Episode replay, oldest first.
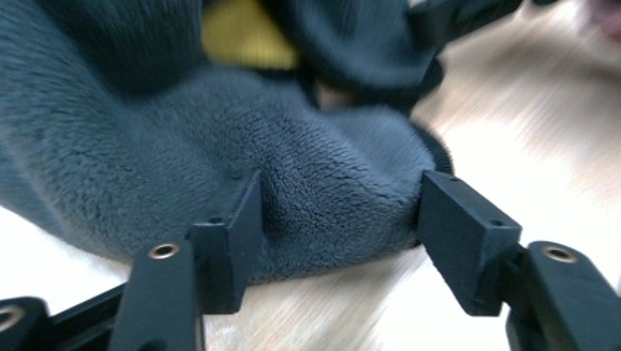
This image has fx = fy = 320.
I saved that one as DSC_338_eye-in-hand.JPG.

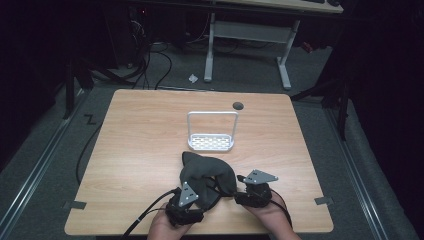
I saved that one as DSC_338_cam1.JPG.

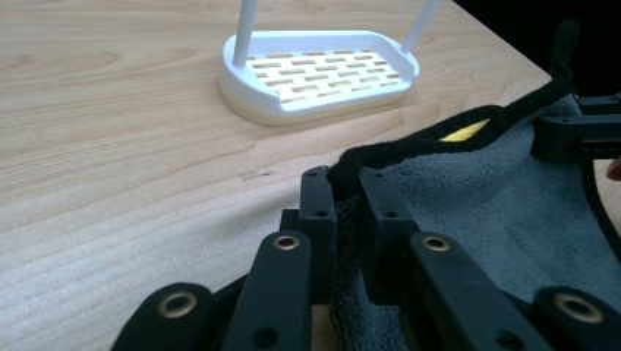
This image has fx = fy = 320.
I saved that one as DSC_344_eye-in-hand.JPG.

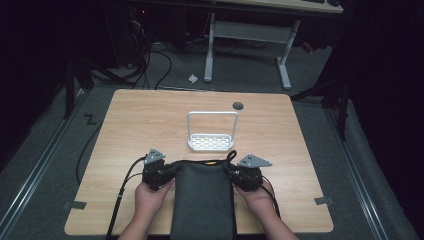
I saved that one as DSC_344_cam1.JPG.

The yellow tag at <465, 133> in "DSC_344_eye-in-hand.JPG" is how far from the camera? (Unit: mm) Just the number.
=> 166
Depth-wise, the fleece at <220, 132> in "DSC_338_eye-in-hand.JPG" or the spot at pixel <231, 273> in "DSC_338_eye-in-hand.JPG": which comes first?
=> spot at pixel <231, 273> in "DSC_338_eye-in-hand.JPG"
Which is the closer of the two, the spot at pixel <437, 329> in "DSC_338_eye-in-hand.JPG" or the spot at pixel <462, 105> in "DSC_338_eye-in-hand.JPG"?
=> spot at pixel <437, 329> in "DSC_338_eye-in-hand.JPG"
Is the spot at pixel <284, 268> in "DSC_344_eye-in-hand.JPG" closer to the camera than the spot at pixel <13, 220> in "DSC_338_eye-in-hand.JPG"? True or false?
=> true
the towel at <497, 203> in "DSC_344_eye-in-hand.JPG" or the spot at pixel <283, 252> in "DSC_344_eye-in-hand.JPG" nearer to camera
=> spot at pixel <283, 252> in "DSC_344_eye-in-hand.JPG"
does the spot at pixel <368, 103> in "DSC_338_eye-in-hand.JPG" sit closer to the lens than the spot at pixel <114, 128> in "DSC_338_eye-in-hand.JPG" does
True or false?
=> false
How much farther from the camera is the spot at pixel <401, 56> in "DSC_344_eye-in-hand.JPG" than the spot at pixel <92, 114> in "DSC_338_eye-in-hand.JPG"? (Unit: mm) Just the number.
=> 182
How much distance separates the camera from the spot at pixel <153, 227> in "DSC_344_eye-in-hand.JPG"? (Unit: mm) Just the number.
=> 141
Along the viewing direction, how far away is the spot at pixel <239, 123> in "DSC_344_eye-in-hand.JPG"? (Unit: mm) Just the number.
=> 196
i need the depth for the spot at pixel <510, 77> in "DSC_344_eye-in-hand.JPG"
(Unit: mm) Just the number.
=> 387
